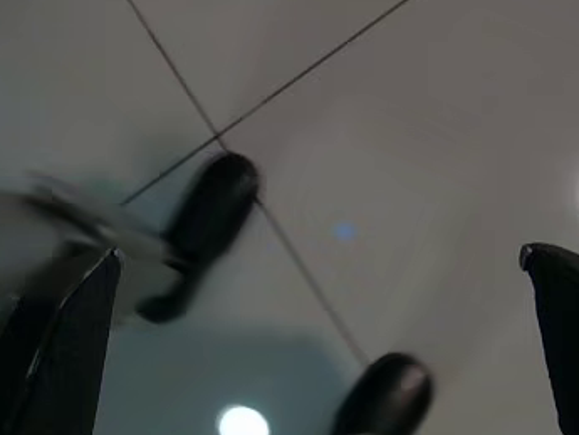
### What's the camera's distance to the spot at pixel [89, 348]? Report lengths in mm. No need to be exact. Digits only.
97

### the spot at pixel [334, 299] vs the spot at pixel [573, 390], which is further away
spot at pixel [334, 299]

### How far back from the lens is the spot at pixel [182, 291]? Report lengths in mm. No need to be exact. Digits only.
653

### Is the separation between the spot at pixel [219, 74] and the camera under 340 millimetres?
Nope

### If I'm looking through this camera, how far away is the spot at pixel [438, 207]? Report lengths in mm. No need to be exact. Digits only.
634

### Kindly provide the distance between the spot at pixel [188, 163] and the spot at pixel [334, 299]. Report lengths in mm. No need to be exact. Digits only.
202

